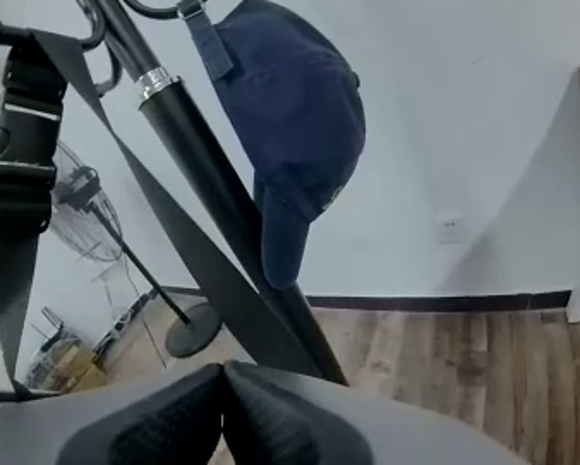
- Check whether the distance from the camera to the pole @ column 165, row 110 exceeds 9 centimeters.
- Yep.
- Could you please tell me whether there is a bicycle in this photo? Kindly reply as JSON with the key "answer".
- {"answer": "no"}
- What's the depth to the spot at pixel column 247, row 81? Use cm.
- Roughly 17.4 centimeters.
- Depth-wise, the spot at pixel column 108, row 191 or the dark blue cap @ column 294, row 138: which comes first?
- The dark blue cap @ column 294, row 138.
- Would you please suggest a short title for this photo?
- Items hanging on a rack
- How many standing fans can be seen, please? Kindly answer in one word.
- One
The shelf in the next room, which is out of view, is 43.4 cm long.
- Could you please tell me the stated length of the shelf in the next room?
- 43.4 cm
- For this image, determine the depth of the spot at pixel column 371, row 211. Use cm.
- Roughly 85.9 centimeters.
